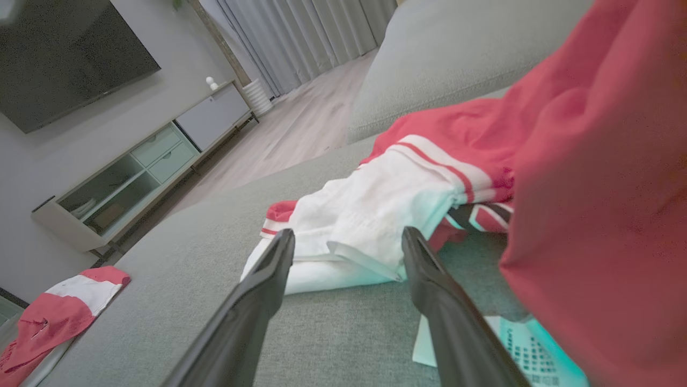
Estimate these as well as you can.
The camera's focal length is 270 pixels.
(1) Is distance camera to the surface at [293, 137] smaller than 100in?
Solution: yes
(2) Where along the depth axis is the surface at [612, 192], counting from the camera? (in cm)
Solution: approx. 8cm
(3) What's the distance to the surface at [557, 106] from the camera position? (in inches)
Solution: approx. 3in
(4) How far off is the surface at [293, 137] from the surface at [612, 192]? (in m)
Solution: approx. 1.96m
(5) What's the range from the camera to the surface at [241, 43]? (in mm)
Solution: approx. 3368mm
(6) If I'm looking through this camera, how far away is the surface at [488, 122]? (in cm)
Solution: approx. 15cm
